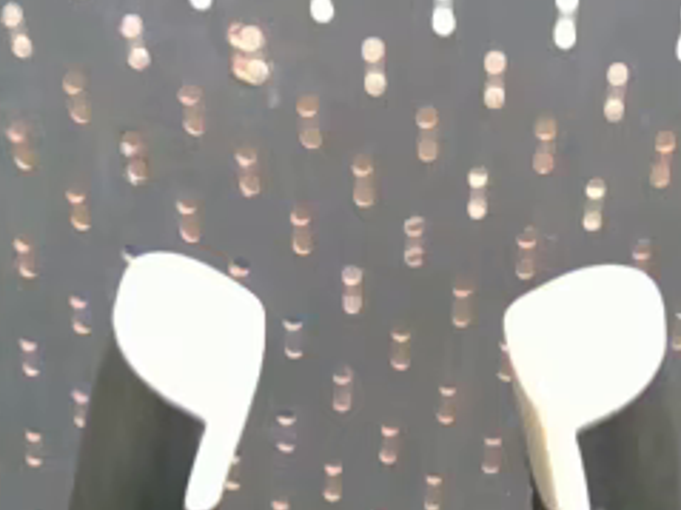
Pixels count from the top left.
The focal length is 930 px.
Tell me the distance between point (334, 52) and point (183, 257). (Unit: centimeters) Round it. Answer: About 6 cm.
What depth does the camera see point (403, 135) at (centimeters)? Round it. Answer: 20 cm from the camera.
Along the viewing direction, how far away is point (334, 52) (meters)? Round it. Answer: 0.20 m from the camera.
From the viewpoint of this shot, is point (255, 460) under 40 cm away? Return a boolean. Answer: True
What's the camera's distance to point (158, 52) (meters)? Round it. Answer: Maybe 0.20 m.
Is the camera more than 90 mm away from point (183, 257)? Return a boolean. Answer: True
